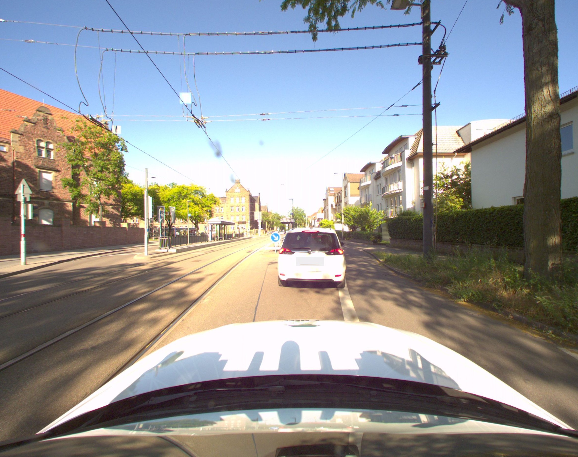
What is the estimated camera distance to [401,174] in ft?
82.9

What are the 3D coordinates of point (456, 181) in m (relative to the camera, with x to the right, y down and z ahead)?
(12.92, -3.52, 17.82)

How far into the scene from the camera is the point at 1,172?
2904cm

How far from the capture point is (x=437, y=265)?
23.2 feet

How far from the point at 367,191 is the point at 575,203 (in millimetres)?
30871

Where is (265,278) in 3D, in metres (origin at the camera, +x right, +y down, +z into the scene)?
(-0.73, 1.58, 7.65)

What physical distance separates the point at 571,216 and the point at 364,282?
19.9ft

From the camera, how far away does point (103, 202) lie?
123ft

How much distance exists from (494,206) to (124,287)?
533 inches

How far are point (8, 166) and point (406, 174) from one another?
45.8 m

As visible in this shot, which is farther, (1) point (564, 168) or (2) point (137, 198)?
(2) point (137, 198)

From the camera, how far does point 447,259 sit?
23.2 feet

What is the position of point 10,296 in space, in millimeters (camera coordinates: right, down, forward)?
(-7217, 1749, 6449)

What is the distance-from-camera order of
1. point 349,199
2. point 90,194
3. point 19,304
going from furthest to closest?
point 349,199
point 90,194
point 19,304

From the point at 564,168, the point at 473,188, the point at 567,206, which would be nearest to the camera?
the point at 567,206

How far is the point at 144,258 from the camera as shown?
14.3m

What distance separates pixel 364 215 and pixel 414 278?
69.4ft

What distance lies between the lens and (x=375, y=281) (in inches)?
277

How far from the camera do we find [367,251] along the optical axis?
16.6m

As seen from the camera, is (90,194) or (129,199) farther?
(129,199)

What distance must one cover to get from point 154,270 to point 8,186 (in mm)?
34427

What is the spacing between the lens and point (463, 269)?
5678mm

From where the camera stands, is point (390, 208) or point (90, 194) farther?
point (90, 194)
